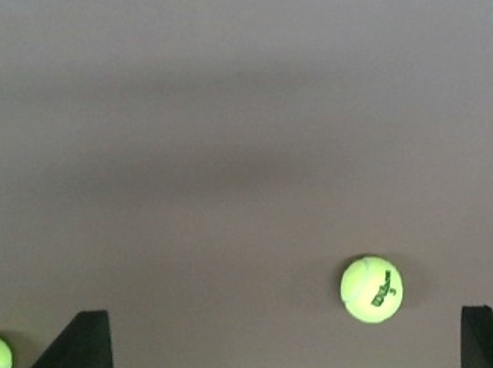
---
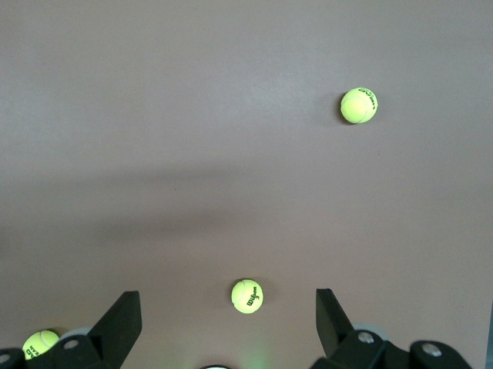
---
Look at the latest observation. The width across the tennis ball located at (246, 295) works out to 69 mm.
